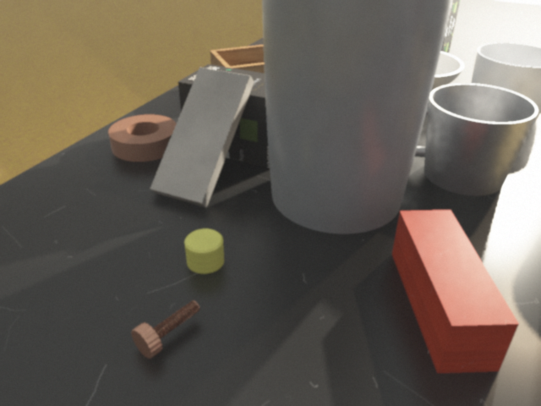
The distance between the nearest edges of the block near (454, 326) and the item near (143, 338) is 0.136m.
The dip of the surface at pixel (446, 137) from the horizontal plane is 84 degrees.
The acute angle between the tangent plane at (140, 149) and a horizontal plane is 90 degrees.
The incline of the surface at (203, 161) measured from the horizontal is 40 degrees.
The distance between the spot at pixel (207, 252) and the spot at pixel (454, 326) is 0.161m.
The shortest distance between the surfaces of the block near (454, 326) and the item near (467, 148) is 0.085m.
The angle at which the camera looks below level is 34 degrees.
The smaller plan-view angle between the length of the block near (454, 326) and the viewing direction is 3 degrees.
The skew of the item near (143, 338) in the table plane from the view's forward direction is 42 degrees.
